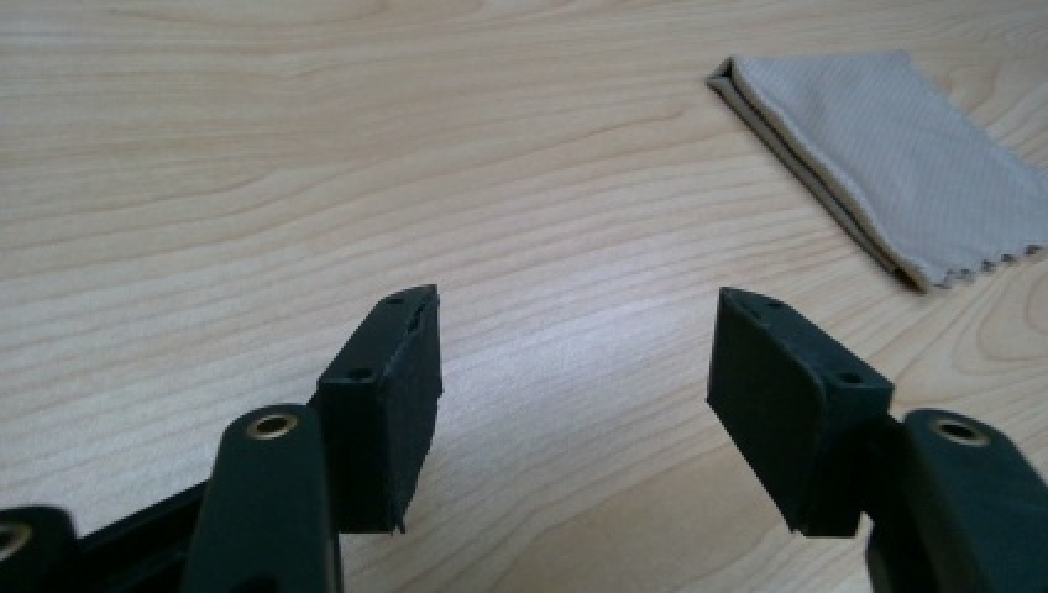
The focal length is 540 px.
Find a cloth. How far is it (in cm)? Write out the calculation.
Position in the image: (898, 154)
Edges: (803, 58), (1008, 262)
Span in pixels = √((1008 - 803)² + (262 - 58)²) = 289 px
Actual span ≈ 13.0 cm
Distance from the camera = focal length × actual span / span in pixels = 540 × 13.0 / 289 = 24.3 cm
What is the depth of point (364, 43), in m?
0.205
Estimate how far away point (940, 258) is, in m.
0.189
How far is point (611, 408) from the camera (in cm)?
13.2
